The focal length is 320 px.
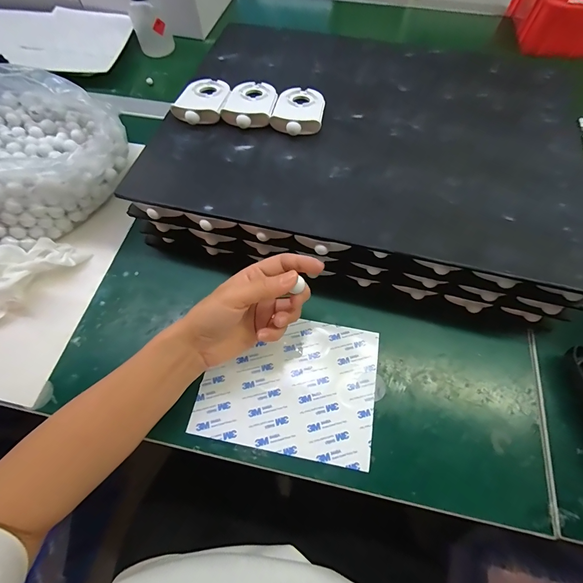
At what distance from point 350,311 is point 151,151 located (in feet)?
0.955

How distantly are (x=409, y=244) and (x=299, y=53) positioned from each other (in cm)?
34.8

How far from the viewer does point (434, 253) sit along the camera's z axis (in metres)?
0.305

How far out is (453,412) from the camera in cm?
31.9

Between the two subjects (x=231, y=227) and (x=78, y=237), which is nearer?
(x=231, y=227)

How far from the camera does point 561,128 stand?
0.384 m

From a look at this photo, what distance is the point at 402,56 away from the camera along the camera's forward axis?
453mm

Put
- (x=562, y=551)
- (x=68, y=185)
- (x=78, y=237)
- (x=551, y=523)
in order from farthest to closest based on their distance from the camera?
(x=562, y=551)
(x=78, y=237)
(x=68, y=185)
(x=551, y=523)

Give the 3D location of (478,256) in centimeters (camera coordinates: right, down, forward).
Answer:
(17.5, -3.3, 30.4)

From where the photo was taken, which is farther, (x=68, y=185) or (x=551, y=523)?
(x=68, y=185)

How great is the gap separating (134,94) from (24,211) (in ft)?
1.045

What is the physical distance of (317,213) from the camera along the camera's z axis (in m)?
0.324

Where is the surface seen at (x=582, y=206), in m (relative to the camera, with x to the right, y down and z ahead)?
(0.297, -0.086, 0.330)

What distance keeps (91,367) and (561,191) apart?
52.6 centimetres

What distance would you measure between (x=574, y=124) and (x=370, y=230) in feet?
1.005

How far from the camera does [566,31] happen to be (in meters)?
0.571

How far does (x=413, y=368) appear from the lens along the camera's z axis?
33.8 centimetres

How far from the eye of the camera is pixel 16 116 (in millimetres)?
414

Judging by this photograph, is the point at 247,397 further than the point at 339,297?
No

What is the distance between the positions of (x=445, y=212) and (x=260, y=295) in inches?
8.10

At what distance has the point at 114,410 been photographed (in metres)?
0.269

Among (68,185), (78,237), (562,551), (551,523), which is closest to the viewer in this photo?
(551,523)

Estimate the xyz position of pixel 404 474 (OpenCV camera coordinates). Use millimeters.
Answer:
(103, 168, 296)
